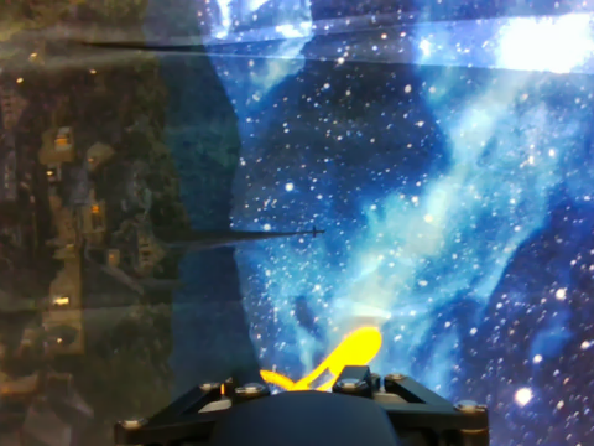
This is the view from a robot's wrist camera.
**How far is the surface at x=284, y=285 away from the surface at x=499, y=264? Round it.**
~11 cm

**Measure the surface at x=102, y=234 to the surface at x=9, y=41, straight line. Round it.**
~11 cm

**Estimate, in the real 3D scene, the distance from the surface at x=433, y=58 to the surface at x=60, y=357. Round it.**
~24 cm

